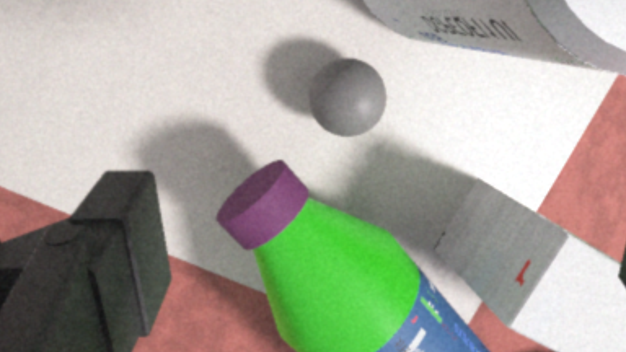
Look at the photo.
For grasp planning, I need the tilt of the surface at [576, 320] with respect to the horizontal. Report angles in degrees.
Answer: 0
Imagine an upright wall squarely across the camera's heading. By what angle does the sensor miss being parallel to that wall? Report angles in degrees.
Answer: 71
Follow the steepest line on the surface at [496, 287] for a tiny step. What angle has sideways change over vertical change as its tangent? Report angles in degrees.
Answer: 0
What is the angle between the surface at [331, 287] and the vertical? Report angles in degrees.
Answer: 66
